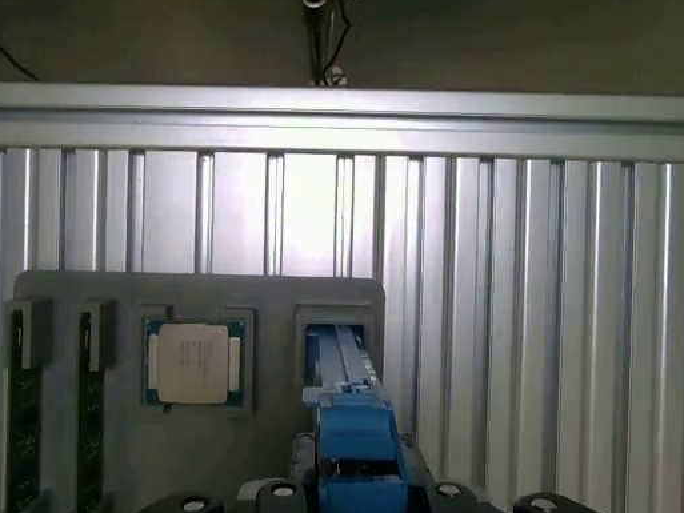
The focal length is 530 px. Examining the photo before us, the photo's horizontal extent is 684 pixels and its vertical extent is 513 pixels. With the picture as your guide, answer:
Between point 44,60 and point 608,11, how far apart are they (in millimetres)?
1218

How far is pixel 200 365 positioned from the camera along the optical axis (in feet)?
0.895

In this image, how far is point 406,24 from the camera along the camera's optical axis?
1101mm

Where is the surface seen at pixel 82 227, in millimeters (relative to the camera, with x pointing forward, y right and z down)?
(287, -147, -17)

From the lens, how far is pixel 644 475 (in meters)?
0.306

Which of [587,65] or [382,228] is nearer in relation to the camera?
[382,228]

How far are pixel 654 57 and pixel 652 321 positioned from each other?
1063 mm

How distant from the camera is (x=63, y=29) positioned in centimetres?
109.1

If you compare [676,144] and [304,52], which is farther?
[304,52]

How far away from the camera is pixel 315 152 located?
11.64 inches

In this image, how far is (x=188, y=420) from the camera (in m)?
0.286

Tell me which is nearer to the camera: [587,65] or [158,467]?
[158,467]

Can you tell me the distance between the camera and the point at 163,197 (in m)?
0.290

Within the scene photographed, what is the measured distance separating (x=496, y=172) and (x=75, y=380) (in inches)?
9.92

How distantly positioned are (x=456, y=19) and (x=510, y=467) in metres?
1.027

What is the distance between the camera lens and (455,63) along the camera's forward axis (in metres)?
1.104

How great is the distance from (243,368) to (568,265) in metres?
0.190

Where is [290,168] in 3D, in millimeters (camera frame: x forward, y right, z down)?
(293, -29, -50)

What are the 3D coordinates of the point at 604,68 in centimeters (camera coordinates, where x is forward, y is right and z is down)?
(112.5, 55.4, -39.8)

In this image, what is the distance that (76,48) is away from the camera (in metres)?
1.092

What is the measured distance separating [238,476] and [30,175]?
206 mm
